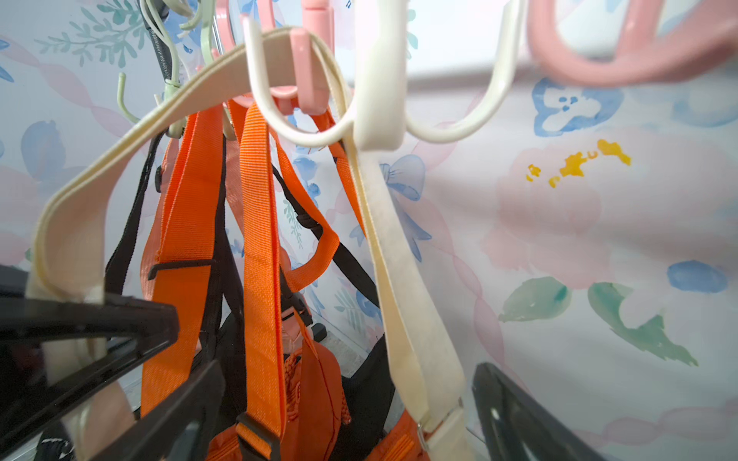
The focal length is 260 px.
**please estimate depth for the surface at (252, 339)
Answer in m. Roughly is fine. Format: JSON**
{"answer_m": 0.19}

**Along the viewing direction, how far away is the surface at (654, 425) (m)? Roughly is fine. Format: JSON**
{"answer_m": 0.26}

**The surface at (562, 368) is how far from the camera (m)? Roughly is fine. Format: JSON**
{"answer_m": 0.31}

**I need to know: is the surface at (47, 64) nearer the camera than the surface at (412, 45) is? Format: JSON**
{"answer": false}

**Can you estimate how far the surface at (412, 45) is from the surface at (574, 185) (m)? Roughly is fine. Format: JSON**
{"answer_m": 0.23}

